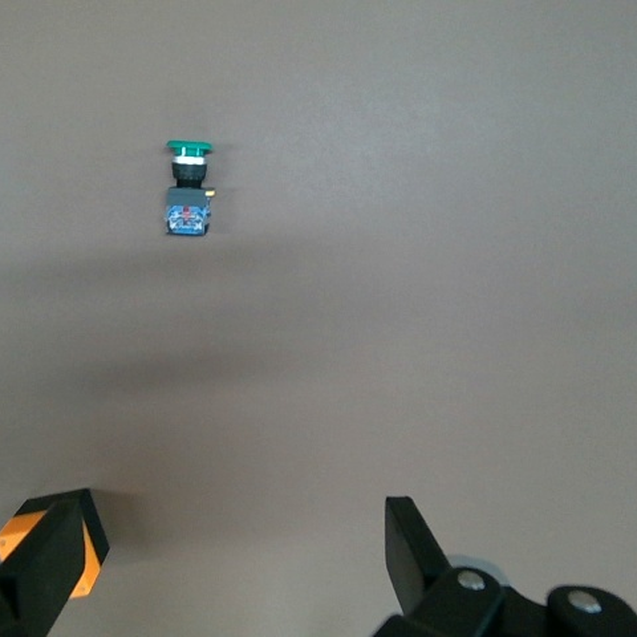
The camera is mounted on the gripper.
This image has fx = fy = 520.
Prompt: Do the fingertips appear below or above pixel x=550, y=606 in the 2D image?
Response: Above.

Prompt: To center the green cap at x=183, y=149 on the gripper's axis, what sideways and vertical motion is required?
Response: Left: 5.8 cm and up: 17.1 cm.

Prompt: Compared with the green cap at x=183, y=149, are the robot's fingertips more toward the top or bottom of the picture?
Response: Bottom.

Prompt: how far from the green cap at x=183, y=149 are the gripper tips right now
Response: 34.0 cm.

